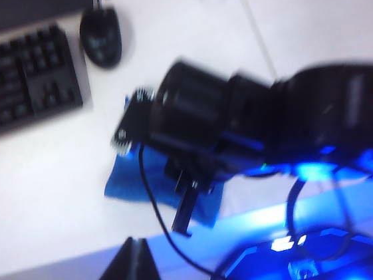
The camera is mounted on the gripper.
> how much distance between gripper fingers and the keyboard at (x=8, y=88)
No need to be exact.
approximately 0.42 metres
